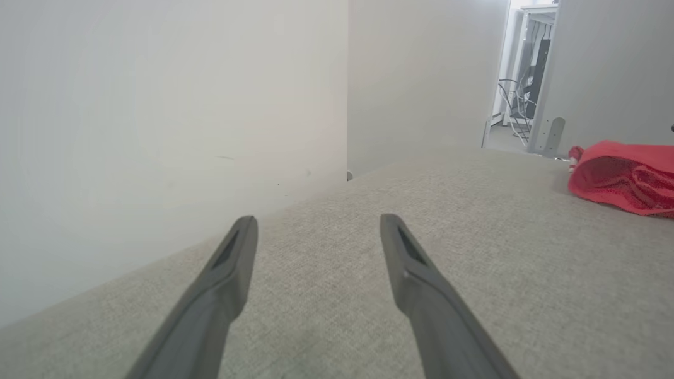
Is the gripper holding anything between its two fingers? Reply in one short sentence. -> No, there is nothing between the gripper's fingers.
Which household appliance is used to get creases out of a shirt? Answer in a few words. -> A clothes iron
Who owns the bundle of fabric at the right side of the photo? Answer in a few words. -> Can't tell from the photo.
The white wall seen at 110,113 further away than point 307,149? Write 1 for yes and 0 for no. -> 0
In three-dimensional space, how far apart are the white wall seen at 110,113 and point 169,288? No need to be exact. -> roughly 193 mm
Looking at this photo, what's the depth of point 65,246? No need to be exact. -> Roughly 282 mm.
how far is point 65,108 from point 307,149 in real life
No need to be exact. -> About 301 mm apart.
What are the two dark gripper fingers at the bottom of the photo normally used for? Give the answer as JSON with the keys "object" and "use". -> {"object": "gripper fingers", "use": "grasping and holding things"}
